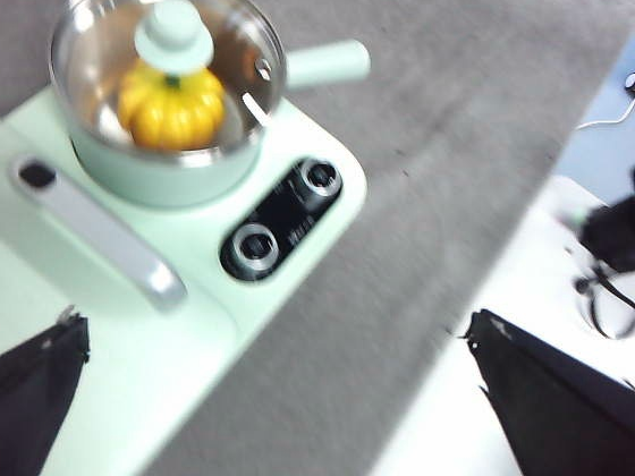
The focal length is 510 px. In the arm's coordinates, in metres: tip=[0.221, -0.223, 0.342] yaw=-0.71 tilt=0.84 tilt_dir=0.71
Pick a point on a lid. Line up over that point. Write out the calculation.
Lid: at (103, 45)
Where the gripper would land: (220, 426)
Gap right in the picture ~ -0.099 m
Gap up in the picture ~ 0.237 m
Picture right, in the arm's axes = (cos(yaw), sin(yaw)) = (cos(-0.71), sin(-0.71)) = (0.758, -0.652)
Picture up, in the arm's axes = (-sin(yaw), cos(yaw)) = (0.652, 0.758)
Move = gap right * picture right + gap up * picture up = -0.099 * (0.758, -0.652) + 0.237 * (0.652, 0.758) = (0.079, 0.244) m
New position = tip + move = (0.221, -0.223) + (0.079, 0.244) = (0.300, 0.021) m
Length of the move = sqrt(0.079**2 + 0.244**2) = 0.256 m
Lined up to begin with (within 0.02 m)? 0.256 >= 0.02, so no
